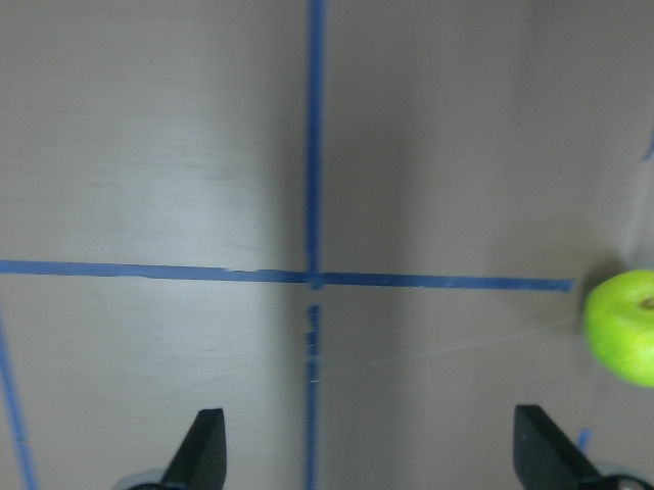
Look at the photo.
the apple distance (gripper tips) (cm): 24.7
